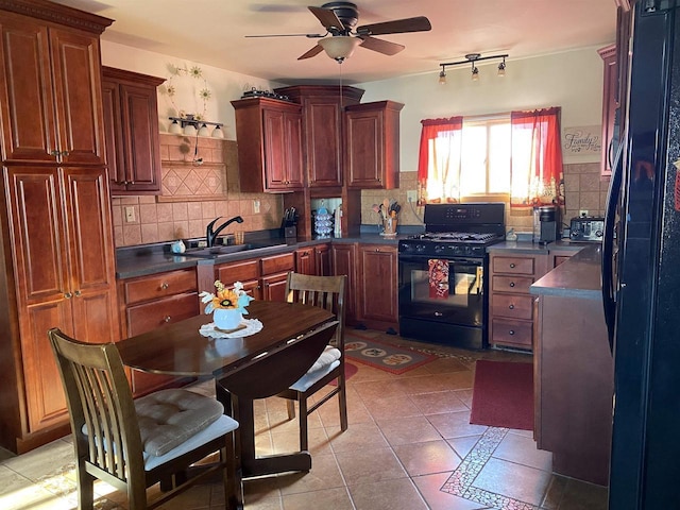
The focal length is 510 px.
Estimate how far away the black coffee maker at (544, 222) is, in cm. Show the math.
Edge pixels: (546, 205), (546, 244)
Real size ≈ 31.9 cm
Apparent size = 244 - 205 = 39 px
Depth = focal length · real size / apparent size = 510 · 31.9 / 39 = 417.2 cm
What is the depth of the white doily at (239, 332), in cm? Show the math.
Edge pixels: (199, 332), (263, 326)
Real size ≈ 29.1 cm
Apparent size = √((263 - 199)² + (332 - 326)²) = 64 px
Depth = focal length · real size / apparent size = 510 · 29.1 / 64 = 231.9 cm
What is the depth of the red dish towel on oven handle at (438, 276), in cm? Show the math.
Edge pixels: (438, 259), (438, 299)
Real size ≈ 33.6 cm
Apparent size = 299 - 259 = 40 px
Depth = focal length · real size / apparent size = 510 · 33.6 / 40 = 428.4 cm
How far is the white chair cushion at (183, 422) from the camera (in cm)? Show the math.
Edge pixels: (135, 412), (223, 412)
Real size ≈ 34.3 cm
Apparent size = 223 - 135 = 88 px
Depth = focal length · real size / apparent size = 510 · 34.3 / 88 = 198.8 cm
